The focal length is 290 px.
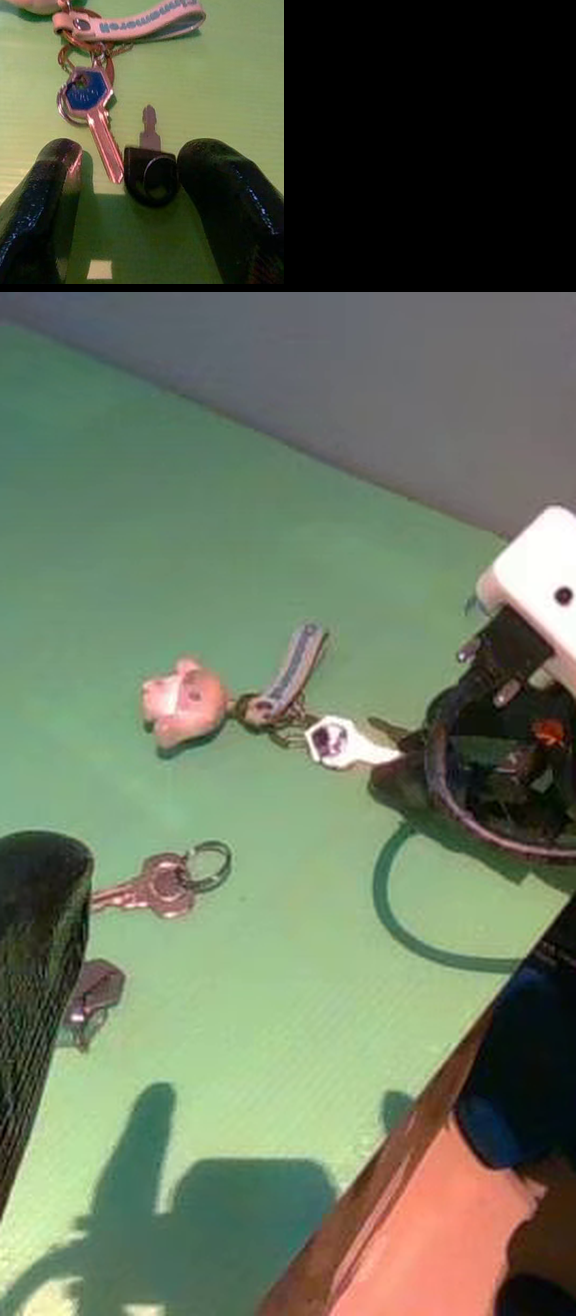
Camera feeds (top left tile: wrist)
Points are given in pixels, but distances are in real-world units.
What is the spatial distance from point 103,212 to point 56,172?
0.106 feet

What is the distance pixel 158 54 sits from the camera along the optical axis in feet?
0.462

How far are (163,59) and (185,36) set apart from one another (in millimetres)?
20

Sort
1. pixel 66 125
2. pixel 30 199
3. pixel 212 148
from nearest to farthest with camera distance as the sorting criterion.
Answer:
pixel 30 199 → pixel 212 148 → pixel 66 125

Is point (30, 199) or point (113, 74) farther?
point (113, 74)

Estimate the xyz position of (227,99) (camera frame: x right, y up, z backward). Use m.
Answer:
(0.039, 0.020, -0.136)

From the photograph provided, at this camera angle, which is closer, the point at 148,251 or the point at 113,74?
the point at 148,251

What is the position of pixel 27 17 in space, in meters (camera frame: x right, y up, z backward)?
(-0.058, 0.063, -0.139)

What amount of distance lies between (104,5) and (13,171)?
100mm

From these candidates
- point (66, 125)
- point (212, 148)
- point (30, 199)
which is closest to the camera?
point (30, 199)

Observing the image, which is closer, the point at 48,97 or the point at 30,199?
the point at 30,199

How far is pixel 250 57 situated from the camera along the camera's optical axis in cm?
15.1

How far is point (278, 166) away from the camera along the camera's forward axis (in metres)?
0.125

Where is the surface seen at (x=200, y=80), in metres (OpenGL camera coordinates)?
(0.027, 0.029, -0.139)

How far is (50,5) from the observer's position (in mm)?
132

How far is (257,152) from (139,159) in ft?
0.173

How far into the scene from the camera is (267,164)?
0.124 meters

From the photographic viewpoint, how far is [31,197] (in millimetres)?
64

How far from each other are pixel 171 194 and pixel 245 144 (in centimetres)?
4.2

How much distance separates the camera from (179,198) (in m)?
0.110

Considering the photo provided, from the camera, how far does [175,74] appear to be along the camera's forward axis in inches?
5.42

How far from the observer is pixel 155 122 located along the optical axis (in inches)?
4.81

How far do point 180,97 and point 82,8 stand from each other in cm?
6.6
